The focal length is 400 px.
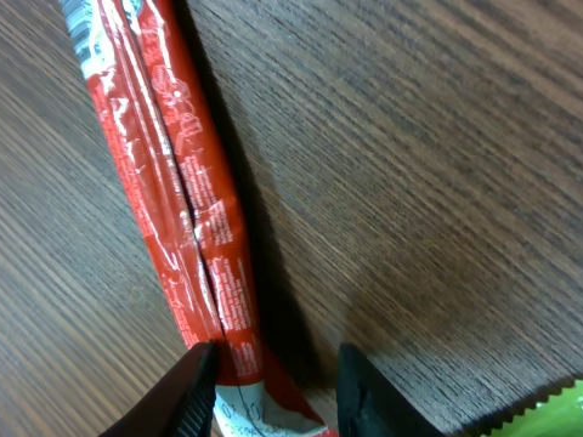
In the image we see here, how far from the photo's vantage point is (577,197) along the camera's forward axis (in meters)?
0.073

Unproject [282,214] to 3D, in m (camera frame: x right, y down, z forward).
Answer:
(-0.002, -0.001, 0.098)

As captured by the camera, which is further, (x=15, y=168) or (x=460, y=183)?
(x=15, y=168)

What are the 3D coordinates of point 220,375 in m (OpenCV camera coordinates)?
(-0.017, 0.038, 0.096)

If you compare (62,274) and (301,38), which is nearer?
(301,38)

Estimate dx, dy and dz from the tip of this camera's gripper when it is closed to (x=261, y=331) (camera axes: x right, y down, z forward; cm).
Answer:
(-0.4, -0.3, 1.6)

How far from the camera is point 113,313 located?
0.445 ft

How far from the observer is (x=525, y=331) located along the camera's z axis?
0.273 ft

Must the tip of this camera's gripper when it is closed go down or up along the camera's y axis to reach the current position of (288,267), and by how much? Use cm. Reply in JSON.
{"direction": "up", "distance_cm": 2.2}

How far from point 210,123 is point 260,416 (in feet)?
0.237

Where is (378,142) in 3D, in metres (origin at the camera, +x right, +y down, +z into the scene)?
(0.018, -0.016, 0.085)

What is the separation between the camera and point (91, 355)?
14.8 centimetres

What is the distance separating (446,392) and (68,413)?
0.159m

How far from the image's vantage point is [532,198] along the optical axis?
0.250 feet

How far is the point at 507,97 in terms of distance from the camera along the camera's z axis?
0.073 m

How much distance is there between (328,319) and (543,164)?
0.192ft

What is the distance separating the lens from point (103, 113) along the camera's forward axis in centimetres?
9.1

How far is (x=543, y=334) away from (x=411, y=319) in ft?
0.085

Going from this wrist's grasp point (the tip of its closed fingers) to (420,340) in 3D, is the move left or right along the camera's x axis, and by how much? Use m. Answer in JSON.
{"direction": "right", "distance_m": 0.034}

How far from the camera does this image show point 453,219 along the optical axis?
0.083 m

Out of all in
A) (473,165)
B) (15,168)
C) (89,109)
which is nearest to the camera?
(473,165)

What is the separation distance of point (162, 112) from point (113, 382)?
112 mm

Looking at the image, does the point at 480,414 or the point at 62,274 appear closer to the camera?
the point at 480,414

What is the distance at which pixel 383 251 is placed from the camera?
91 millimetres

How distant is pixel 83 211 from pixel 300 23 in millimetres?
93

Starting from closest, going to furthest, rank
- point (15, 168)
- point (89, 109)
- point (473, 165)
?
point (473, 165) → point (89, 109) → point (15, 168)

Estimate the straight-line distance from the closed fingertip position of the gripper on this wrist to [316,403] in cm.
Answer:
2.6
